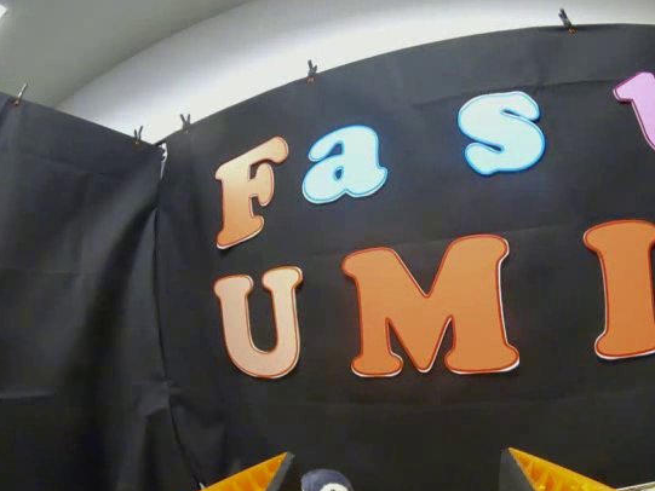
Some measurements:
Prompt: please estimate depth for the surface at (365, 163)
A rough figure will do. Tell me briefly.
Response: Looks like 913 millimetres.

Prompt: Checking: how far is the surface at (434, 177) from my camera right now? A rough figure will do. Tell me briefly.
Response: It's about 809 millimetres away.

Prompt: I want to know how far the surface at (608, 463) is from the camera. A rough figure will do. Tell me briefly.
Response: Depth: 487 millimetres.

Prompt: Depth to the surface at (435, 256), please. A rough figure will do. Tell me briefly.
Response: 769 millimetres.

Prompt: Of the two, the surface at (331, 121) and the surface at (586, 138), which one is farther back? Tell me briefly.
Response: The surface at (331, 121) is more distant.

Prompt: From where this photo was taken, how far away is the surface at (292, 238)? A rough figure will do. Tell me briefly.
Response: Somewhere near 982 millimetres.

